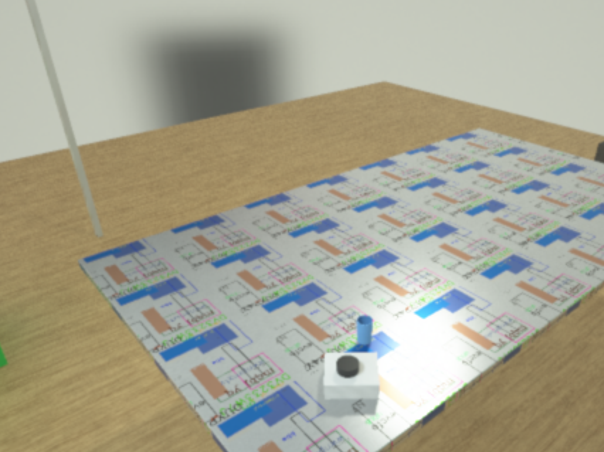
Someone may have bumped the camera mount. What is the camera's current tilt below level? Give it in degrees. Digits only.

28

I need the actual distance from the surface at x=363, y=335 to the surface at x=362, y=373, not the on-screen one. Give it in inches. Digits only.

5.1

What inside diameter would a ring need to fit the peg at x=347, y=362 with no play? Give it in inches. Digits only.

1.8

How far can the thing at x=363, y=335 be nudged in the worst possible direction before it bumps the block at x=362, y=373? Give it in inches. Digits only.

2.6

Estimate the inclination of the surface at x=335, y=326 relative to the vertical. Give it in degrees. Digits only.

90

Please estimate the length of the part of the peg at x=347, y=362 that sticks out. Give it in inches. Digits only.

0.8

